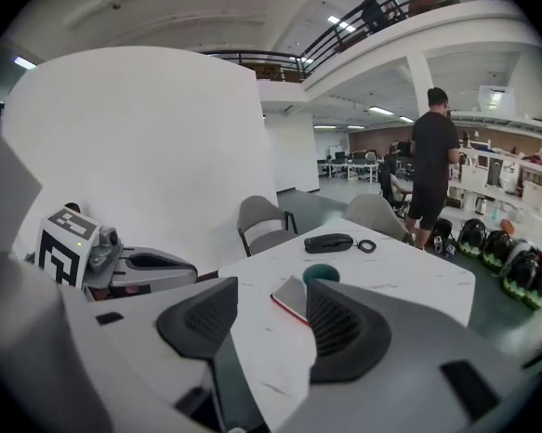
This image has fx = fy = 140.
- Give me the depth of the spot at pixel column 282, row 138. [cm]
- 394.6 cm
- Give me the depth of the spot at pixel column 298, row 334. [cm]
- 27.4 cm
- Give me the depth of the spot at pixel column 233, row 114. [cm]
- 105.9 cm
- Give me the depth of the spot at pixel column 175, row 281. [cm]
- 13.9 cm
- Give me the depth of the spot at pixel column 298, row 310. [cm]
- 32.2 cm
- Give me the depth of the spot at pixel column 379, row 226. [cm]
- 83.9 cm
